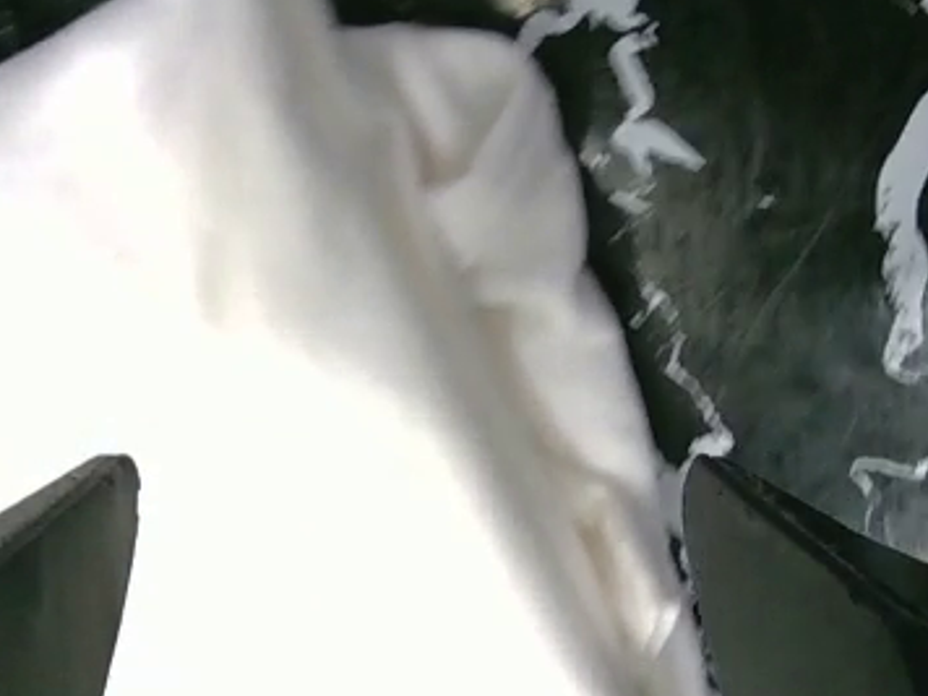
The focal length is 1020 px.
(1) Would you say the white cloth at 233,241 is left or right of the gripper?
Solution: Left for the white cloth at 233,241.
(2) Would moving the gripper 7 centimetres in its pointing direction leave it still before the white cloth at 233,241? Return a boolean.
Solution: false
